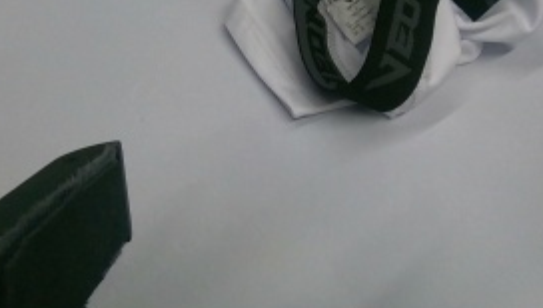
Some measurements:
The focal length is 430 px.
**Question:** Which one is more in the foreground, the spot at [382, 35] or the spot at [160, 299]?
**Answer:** the spot at [160, 299]

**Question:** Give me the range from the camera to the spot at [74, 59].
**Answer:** 234 mm

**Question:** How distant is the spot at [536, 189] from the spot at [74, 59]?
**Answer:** 245 mm

